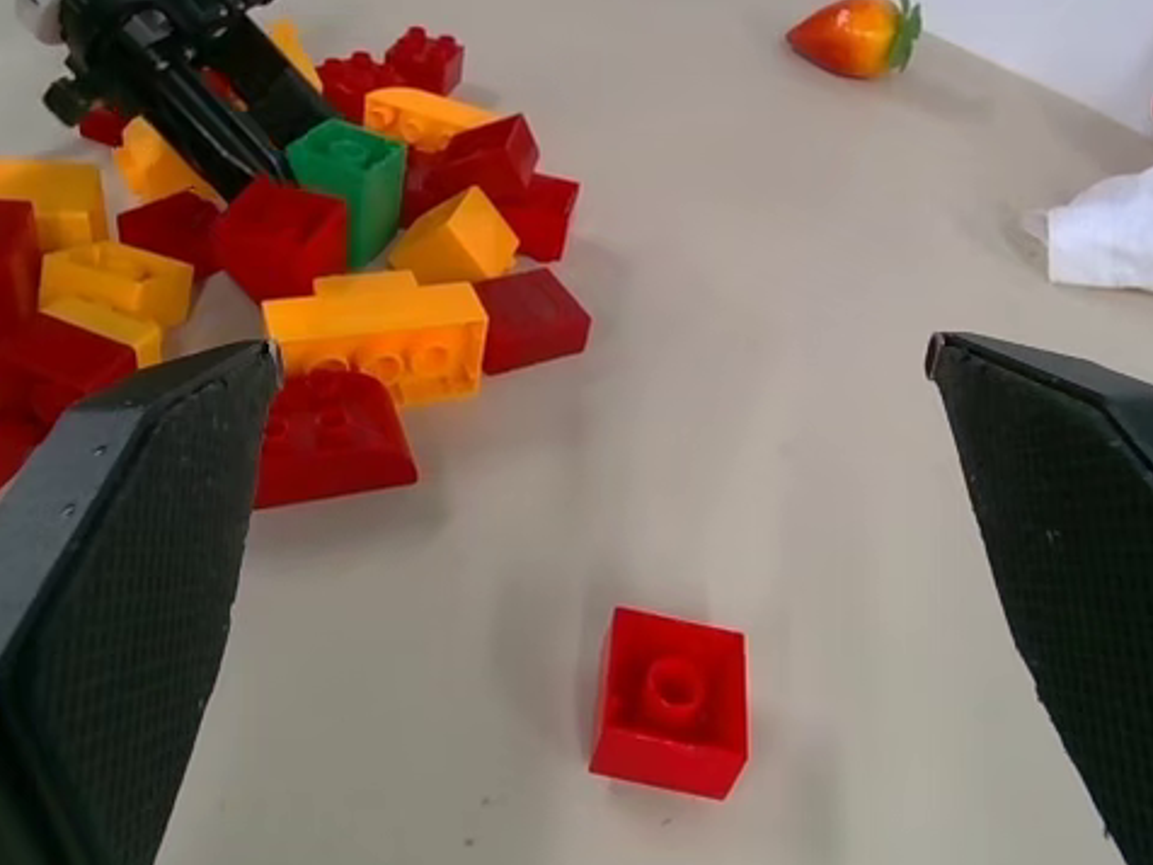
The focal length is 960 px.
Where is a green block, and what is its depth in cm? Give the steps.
Location: (345, 161)
Edges: (325, 121), (393, 233)
Span in the image = √((393 - 325)² + (233 - 121)²) = 131 px
Actual span ≈ 4.6 cm
Distance from the camera = focal length × actual span / span in the image = 960 × 4.6 / 131 = 33.7 cm
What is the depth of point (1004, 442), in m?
0.089
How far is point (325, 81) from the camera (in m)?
0.412
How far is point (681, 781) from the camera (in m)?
0.209
